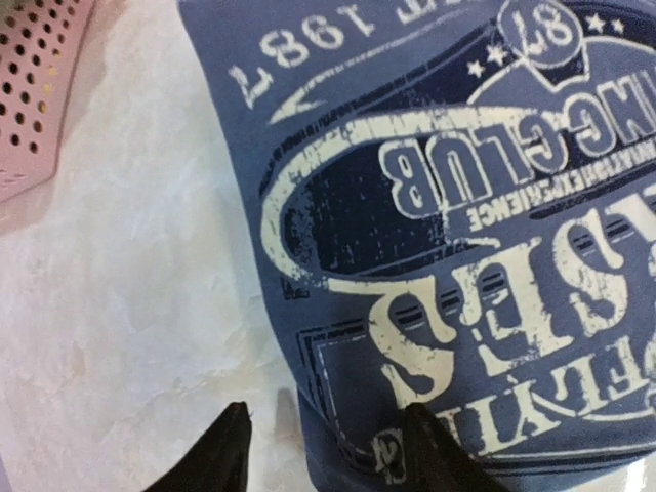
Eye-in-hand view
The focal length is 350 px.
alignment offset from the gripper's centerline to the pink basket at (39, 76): left by 0.189 m, up by 0.118 m
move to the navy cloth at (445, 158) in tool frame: right by 0.038 m, up by 0.066 m, forward by 0.045 m
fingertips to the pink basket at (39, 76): 0.257 m
